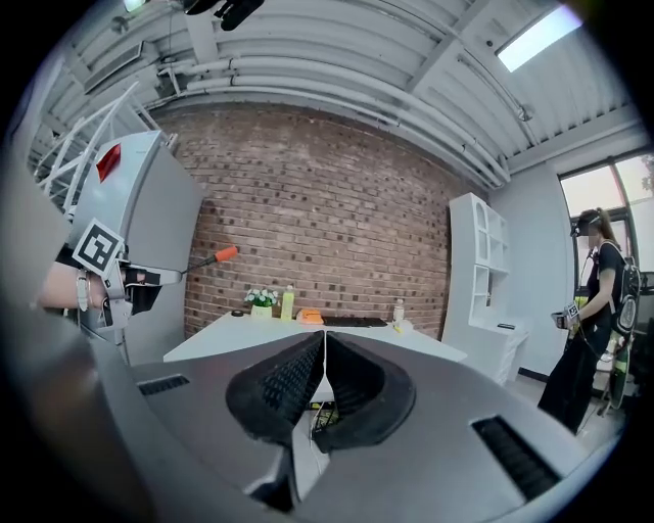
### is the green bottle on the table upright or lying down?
upright

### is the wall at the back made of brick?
yes, it's brick

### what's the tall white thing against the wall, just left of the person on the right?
it's a white cabinet with open shelves.

### What's the depth of point (306, 227) in this frame in cm?
Roughly 102.3 cm from the viewpoint.

### Is distance camera to point (192, 182) smaller than 30 cm? Write 1 for yes and 0 for no.
0

### nearer the camera? the point @ (214, 258) or point (438, 217)
The nearer one is the point @ (214, 258).

